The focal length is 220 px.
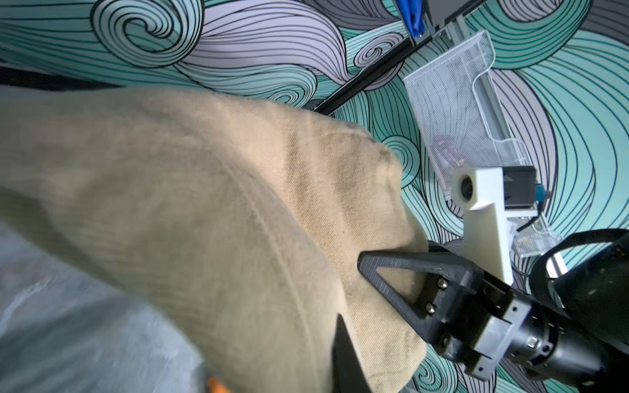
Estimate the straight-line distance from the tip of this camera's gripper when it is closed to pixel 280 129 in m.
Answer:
0.129

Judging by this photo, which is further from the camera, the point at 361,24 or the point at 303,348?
the point at 361,24

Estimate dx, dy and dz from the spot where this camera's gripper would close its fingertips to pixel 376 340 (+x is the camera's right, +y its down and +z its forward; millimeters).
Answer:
(55, 62, 91)

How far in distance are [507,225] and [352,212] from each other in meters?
0.127

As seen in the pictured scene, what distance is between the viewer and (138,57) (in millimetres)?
304

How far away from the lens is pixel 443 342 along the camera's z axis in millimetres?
174

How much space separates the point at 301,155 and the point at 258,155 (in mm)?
40

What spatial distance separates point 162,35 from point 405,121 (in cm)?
54.3

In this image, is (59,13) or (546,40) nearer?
(59,13)

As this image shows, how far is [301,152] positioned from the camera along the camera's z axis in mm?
181

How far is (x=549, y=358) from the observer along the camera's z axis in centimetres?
17.3

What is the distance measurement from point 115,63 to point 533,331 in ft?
1.751

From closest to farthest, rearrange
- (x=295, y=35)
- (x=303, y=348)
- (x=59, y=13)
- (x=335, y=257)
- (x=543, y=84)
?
(x=303, y=348)
(x=335, y=257)
(x=59, y=13)
(x=295, y=35)
(x=543, y=84)

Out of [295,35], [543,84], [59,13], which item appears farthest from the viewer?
[543,84]

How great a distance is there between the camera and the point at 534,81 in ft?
1.443

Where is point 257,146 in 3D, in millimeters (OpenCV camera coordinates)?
(-37, -34, 154)

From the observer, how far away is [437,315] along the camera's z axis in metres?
0.177

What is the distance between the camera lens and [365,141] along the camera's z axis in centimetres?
21.0

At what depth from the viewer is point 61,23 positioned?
0.236 meters

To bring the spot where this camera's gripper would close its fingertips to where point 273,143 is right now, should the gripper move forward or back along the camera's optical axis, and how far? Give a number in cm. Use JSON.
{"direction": "forward", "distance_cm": 7.0}

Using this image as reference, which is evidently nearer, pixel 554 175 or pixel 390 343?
pixel 390 343

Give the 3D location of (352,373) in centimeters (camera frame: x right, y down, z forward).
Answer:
(1.2, 4.6, 6.2)

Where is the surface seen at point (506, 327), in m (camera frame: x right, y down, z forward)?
(0.138, 0.085, 0.154)

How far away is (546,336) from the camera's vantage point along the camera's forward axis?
0.572 feet

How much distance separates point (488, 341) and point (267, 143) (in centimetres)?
20.6

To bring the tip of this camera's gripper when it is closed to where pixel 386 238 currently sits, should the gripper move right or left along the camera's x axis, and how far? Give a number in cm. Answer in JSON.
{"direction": "right", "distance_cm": 6.5}

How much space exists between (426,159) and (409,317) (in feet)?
1.627
